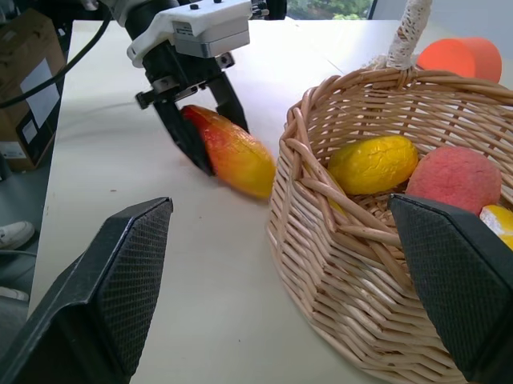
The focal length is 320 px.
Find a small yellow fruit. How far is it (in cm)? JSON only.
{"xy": [371, 166], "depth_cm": 24.8}
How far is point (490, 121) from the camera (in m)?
0.233
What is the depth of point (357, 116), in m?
0.253
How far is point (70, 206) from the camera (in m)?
0.246
